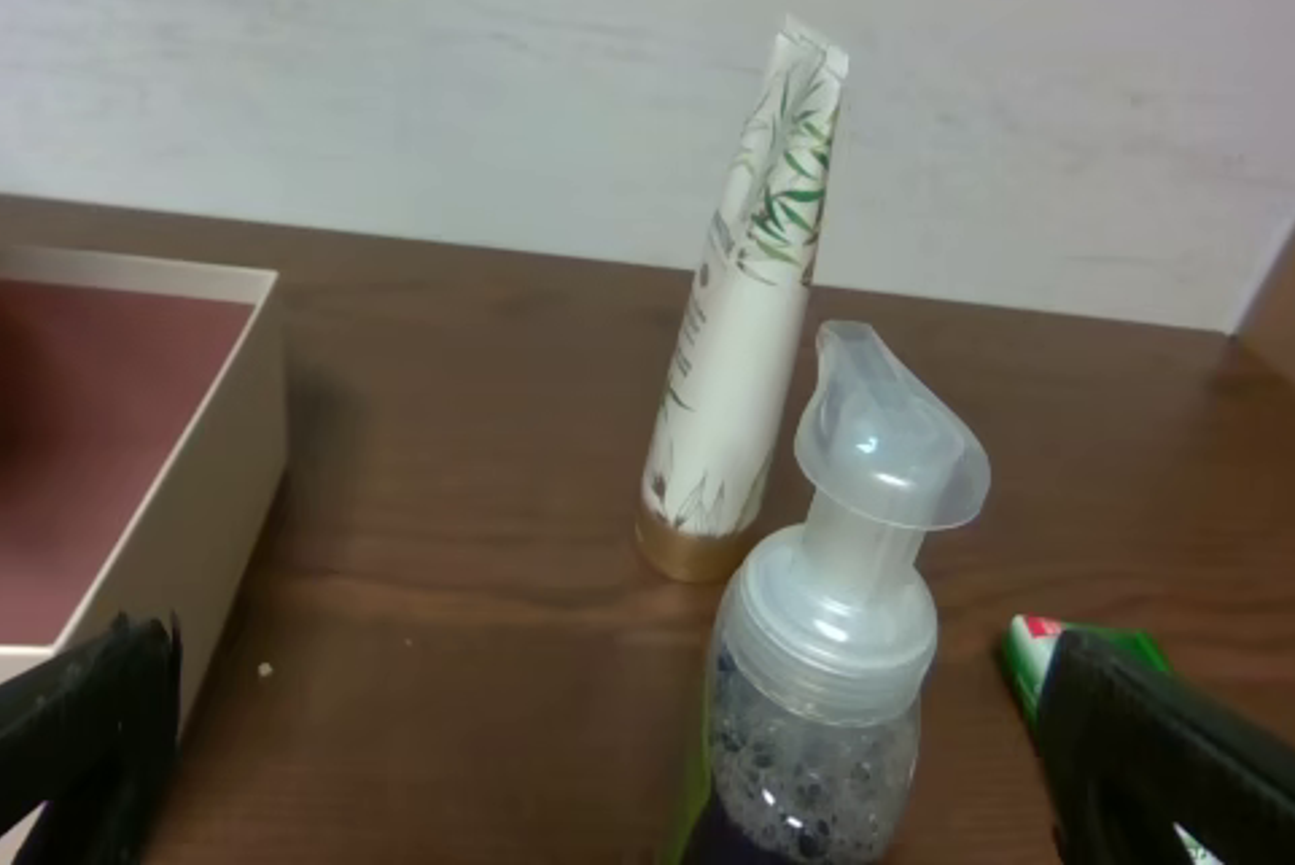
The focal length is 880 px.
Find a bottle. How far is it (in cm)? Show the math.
Position in the image: (825, 621)
Edge pixels: (731, 584), (935, 636)
Span in pixels = sqrt((935 - 731)**2 + (636 - 584)**2) = 211 px
True span ~ 4.1 cm
Depth = focal length * true span / span in pixels = 880 * 4.1 / 211 = 17.1 cm
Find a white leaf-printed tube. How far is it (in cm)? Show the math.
Position in the image: (730, 370)
Edge pixels: (681, 577), (810, 31)
Span in pixels = sqrt((810 - 681)**2 + (577 - 31)**2) = 561 px
True span ~ 20.6 cm
Depth = focal length * true span / span in pixels = 880 * 20.6 / 561 = 32.3 cm
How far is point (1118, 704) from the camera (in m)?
0.08
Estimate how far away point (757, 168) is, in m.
0.28
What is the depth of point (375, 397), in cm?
43.7
